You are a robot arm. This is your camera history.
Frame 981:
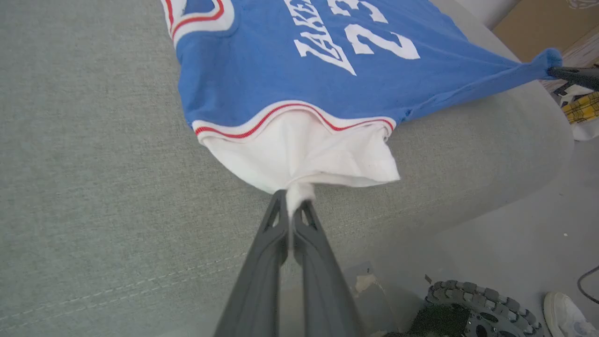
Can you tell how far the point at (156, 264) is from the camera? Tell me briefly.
The point at (156, 264) sits about 14.9 centimeters away.
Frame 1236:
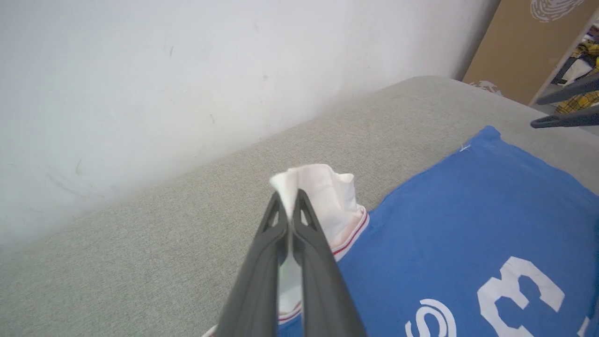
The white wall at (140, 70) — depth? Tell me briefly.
It's roughly 33.5 centimeters from the lens.
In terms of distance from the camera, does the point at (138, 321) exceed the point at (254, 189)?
No
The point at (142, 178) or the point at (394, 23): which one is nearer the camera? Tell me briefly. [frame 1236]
That would be the point at (142, 178).
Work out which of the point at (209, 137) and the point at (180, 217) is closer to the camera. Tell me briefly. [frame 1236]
The point at (180, 217) is the nearer one.
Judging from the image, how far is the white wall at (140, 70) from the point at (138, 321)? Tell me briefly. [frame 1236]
Straight line: 33.8 centimeters.
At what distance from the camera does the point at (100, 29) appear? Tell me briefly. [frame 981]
18.6 centimeters, roughly.
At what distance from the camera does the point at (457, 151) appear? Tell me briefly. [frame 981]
I'd say 27.9 centimeters.
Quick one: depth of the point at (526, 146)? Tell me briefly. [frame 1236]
About 35.7 centimeters from the camera.
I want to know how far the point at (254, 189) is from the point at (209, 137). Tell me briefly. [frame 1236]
That's roughly 24.0 centimeters.
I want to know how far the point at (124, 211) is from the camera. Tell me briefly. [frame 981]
That's 15.0 centimeters.
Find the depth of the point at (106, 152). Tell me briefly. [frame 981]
Its depth is about 15.5 centimeters.
